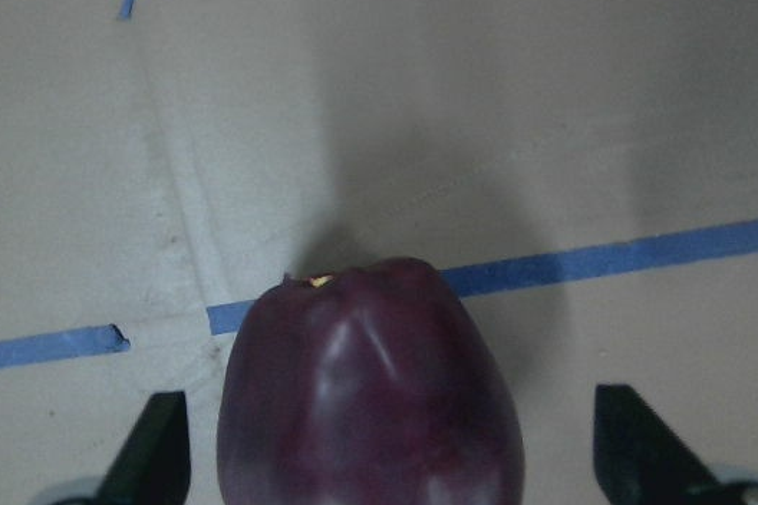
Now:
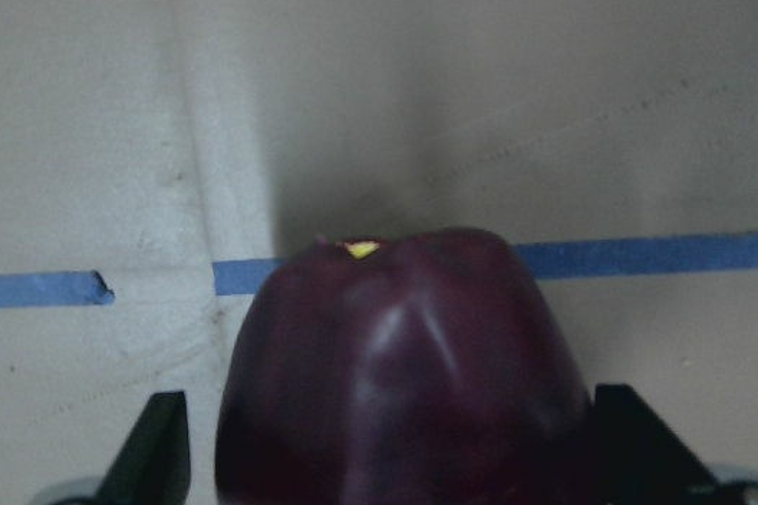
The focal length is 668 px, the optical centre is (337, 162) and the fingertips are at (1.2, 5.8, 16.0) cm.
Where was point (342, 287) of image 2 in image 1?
[303, 311]
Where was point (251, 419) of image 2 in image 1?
[240, 424]
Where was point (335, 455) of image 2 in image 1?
[303, 442]
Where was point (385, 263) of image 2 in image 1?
[335, 289]
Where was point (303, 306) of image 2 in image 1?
[275, 329]
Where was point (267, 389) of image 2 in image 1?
[250, 398]
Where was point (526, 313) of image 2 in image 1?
[448, 319]
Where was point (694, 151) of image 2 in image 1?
[580, 179]
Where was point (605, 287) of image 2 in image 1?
[528, 296]
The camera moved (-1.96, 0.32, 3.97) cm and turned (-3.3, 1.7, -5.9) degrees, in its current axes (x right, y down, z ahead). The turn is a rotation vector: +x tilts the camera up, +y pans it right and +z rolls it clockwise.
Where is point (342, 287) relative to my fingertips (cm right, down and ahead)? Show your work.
Match in image 1: (303, 311)
Lens distortion: small
Without the rotation = (303, 311) rotated by (3.3, -1.7, 5.9) degrees = (271, 266)
Disparity in x = 271 - 342 = -71 px
Pixels from centre = 271 - 337 = -66 px
Depth = (focal length * move right - pixels from centre * move ahead) / disparity = (668 * (-1.96) - (-66) * 3.97) / (-71) = (-1309.28 - (-262.02)) / (-71) = -1047.26 / (-71) = 14.8 cm
Right of the camera = (x - centre x) * depth / focal length = (342 - 337) * 14.8 / 668 = 0.1 cm
Down from the camera = (y - centre y) * depth / focal length = (287 - 162) * 14.8 / 668 = 2.8 cm
From the fingertips = (right, down, depth) - fingertips = (0.1, 2.8, 14.8) - (1.2, 5.8, 16.0) = (-1.1, -3.0, -1.2) cm
Is that point where the fingertips would close? no
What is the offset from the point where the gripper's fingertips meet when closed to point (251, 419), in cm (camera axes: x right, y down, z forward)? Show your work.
Match in image 1: (240, 424)
Lens distortion: small
Without the rotation = (240, 424) rotated by (3.3, -1.7, 5.9) degrees = (198, 370)
Disparity in x = 198 - 251 = -53 px
Pixels from centre = 198 - 337 = -139 px
Depth = (focal length * move right - pixels from centre * move ahead) / disparity = (668 * (-1.96) - (-139) * 3.97) / (-53) = (-1309.28 - (-551.83)) / (-53) = -757.45 / (-53) = 14.3 cm
Right of the camera = (x - centre x) * depth / focal length = (251 - 337) * 14.3 / 668 = -1.8 cm
Down from the camera = (y - centre y) * depth / focal length = (419 - 162) * 14.3 / 668 = 5.5 cm
From the fingertips = (right, down, depth) - fingertips = (-1.8, 5.5, 14.3) - (1.2, 5.8, 16.0) = (-3.0, -0.3, -1.7) cm
Is that point where the fingertips would close? maybe
